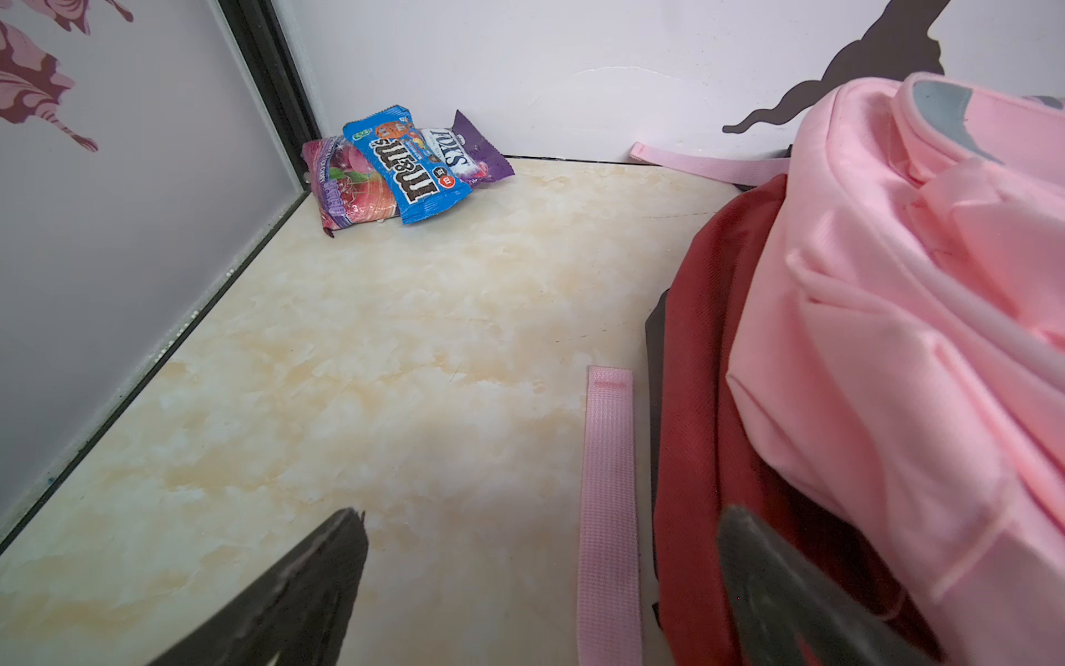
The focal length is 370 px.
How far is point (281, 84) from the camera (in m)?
0.370
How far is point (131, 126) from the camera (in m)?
0.261
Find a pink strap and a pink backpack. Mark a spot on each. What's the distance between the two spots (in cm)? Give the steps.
Pink strap: pixel (608, 563), depth ≈ 15.8 cm
Pink backpack: pixel (893, 237), depth ≈ 11.0 cm
Gap in the image plane ≈ 14.0 cm
Depth gap = 15.8 - 11.0 = 4.8 cm
Total distance = √(gap in the image plane² + depth gap²) = √(14.0² + 4.8²) = 14.8 cm
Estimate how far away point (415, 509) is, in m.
0.172
